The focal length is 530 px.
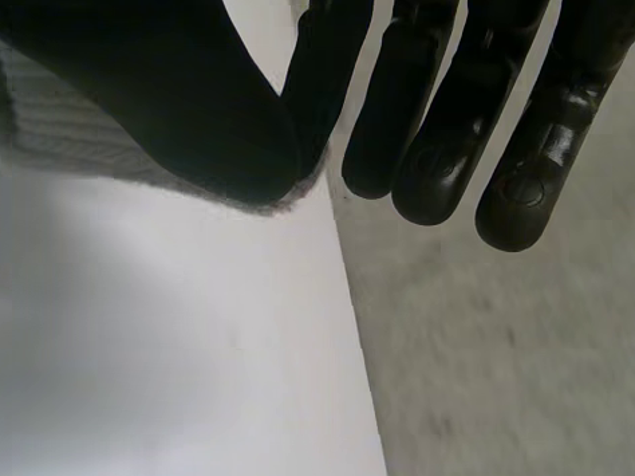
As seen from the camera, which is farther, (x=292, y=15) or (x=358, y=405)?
(x=292, y=15)

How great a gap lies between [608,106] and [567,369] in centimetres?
28.9

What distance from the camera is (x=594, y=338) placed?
50.7 centimetres

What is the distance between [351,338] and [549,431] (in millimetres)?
225

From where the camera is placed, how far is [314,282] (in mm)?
562

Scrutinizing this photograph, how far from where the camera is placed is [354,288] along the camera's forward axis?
64.2cm

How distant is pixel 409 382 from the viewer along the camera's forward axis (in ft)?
1.911

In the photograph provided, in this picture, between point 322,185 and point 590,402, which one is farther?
point 322,185

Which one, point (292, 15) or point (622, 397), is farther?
point (292, 15)

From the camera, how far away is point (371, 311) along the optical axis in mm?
626

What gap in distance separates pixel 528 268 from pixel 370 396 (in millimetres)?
224

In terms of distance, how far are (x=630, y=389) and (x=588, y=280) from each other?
4.34 inches

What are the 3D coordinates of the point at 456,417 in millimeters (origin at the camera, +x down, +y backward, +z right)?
(190, -550, 147)

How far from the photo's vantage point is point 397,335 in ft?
1.979

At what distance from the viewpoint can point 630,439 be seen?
47.1 cm

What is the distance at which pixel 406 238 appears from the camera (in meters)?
0.630

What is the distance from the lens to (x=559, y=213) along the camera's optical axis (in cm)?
55.4

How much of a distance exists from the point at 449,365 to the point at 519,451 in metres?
0.108

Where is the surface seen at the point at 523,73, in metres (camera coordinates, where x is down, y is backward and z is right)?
(-0.196, -0.611, 0.244)

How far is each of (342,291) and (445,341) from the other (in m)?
0.130

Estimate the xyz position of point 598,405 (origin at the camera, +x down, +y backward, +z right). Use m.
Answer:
(0.162, -0.491, 0.271)
